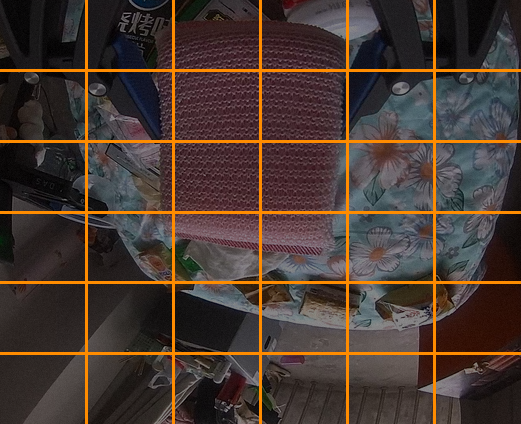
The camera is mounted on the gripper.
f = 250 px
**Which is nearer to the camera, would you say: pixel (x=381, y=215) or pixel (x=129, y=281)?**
Pixel (x=381, y=215)

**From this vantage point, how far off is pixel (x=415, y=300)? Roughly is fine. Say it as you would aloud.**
Two hundred forty-nine millimetres

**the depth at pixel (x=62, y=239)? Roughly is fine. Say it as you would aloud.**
One thousand one hundred eighty-six millimetres

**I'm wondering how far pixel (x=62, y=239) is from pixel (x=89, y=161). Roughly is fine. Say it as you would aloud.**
One thousand two hundred sixty-three millimetres

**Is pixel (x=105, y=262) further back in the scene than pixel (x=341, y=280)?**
Yes

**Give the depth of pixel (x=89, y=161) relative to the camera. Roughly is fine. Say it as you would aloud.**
Three hundred fifty-three millimetres

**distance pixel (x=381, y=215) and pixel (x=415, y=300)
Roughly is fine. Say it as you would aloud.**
One hundred twenty-five millimetres

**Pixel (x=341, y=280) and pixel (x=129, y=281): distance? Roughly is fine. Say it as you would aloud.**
One thousand three hundred forty-nine millimetres

